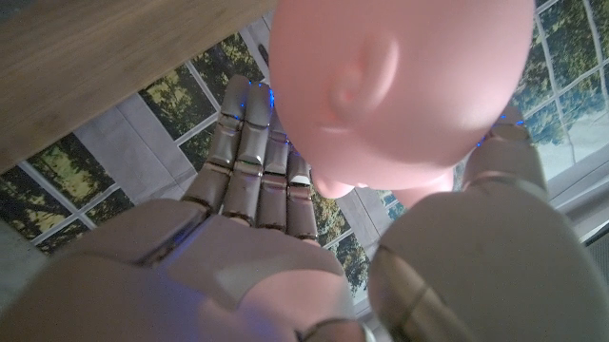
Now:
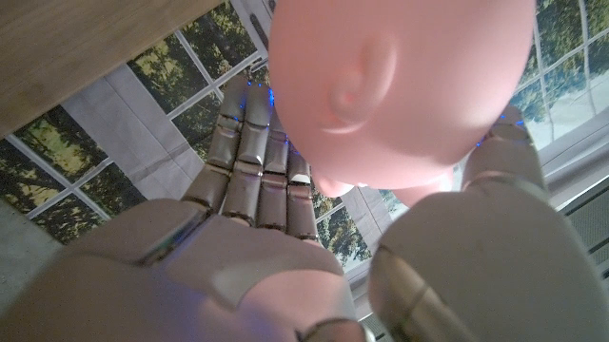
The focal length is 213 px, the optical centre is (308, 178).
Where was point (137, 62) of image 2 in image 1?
[148, 91]
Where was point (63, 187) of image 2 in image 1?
[69, 213]
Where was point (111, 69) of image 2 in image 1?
[123, 98]
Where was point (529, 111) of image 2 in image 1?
[546, 133]
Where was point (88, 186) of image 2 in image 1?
[93, 212]
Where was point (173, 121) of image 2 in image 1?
[180, 147]
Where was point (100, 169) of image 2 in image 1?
[106, 195]
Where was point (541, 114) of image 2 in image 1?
[560, 136]
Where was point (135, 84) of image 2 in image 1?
[145, 111]
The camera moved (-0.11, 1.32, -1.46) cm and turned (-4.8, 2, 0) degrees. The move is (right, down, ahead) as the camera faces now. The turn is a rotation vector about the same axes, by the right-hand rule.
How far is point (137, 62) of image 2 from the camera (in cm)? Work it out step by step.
Same point in image 1: (148, 91)
Lens distortion: small, but non-square pixels can throw off triangulation
Estimated depth: about 41.0 cm
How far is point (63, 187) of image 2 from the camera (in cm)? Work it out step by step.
Same point in image 1: (69, 213)
Lens distortion: small
With the camera's turn undone = (69, 213) rotated by (4.8, -2, 0) degrees = (54, 196)
Parallax in x = 54 - 63 = -9 px, too small to triangulate
Estimated depth: about 45.8 cm
